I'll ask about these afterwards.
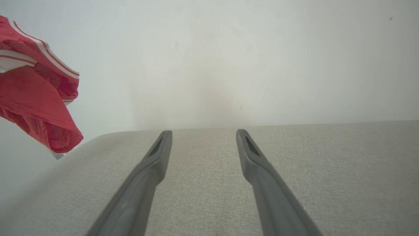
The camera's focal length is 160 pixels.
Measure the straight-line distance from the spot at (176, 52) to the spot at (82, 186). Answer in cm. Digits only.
47.2
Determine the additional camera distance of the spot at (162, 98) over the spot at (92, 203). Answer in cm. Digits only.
37.7
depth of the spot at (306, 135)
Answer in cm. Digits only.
32.8
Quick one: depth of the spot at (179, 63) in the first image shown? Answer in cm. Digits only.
56.0
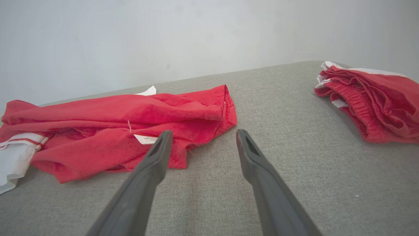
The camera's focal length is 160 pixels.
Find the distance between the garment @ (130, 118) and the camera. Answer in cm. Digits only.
19.4
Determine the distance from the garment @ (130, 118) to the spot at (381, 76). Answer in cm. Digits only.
36.0
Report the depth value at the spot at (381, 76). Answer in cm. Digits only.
22.3
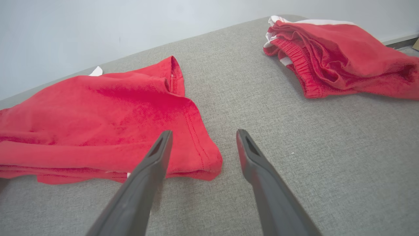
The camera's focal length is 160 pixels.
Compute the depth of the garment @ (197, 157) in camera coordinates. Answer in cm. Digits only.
15.3
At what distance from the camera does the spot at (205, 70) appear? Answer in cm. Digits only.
24.7
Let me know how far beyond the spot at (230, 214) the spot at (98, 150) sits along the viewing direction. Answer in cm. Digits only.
2.2
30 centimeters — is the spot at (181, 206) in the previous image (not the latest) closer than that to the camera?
Yes
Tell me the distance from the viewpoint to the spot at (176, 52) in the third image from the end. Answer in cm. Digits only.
54.6
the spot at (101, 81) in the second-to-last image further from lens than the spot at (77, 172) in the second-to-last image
Yes
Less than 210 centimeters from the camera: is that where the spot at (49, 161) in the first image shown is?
Yes
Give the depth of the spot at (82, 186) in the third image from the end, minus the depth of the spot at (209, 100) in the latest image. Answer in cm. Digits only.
11.3
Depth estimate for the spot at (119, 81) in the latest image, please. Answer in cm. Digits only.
19.9
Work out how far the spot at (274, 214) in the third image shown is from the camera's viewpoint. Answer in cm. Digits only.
6.1
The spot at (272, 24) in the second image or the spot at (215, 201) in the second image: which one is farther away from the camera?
spot at (272, 24) in the second image
